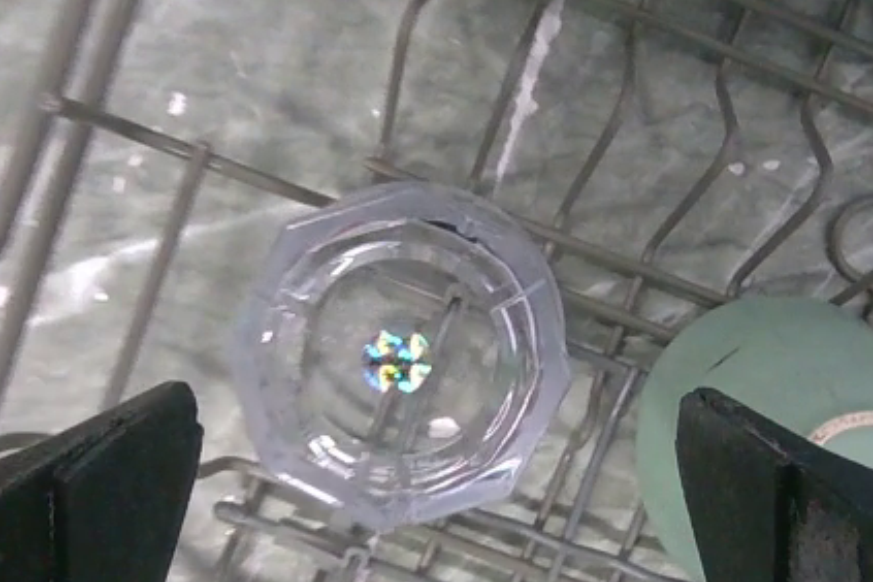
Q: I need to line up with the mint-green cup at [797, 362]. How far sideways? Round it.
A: Right: 3 in.
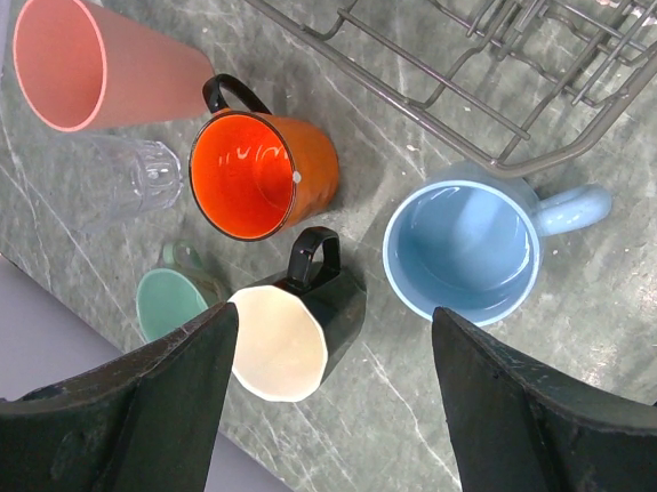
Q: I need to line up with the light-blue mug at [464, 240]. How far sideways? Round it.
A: Right: 4 in.
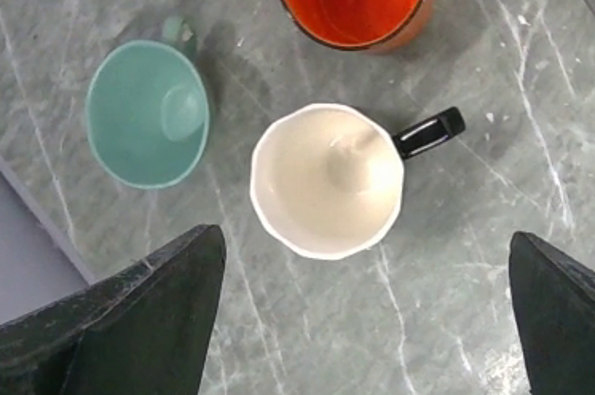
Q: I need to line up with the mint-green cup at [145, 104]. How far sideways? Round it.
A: Left: 6 in.
